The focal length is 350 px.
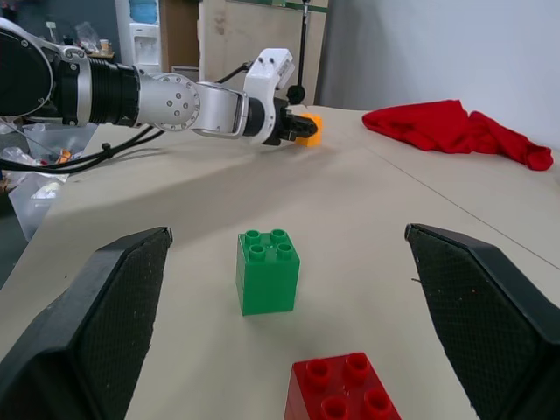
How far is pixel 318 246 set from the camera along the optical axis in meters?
0.276

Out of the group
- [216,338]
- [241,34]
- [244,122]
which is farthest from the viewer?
[241,34]

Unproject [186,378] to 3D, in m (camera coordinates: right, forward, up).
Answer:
(-0.042, 0.164, -0.082)

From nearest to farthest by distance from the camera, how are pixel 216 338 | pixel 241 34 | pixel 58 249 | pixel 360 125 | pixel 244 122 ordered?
pixel 216 338
pixel 58 249
pixel 244 122
pixel 360 125
pixel 241 34

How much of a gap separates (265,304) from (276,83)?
30.6cm

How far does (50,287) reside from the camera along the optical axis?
0.217 meters

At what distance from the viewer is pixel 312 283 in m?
0.235

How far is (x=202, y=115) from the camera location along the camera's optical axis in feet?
1.188

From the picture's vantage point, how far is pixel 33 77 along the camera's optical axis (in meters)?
0.251

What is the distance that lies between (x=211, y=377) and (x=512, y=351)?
0.456 feet

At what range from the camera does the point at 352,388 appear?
12.6cm

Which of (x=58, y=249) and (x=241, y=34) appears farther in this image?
(x=241, y=34)

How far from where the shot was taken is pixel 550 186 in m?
0.470

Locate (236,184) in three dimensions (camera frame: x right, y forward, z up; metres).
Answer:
(-0.040, 0.372, 0.025)

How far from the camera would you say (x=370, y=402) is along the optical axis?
0.120 m

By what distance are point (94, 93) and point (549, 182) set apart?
0.585 meters

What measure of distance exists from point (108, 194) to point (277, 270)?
214mm

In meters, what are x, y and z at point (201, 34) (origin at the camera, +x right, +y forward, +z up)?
(-0.249, 1.182, 0.596)

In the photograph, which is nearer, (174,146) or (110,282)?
(110,282)

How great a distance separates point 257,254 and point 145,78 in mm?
223

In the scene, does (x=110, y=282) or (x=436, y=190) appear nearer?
(x=110, y=282)

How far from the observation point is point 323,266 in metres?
0.252

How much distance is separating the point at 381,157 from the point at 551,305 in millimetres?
474
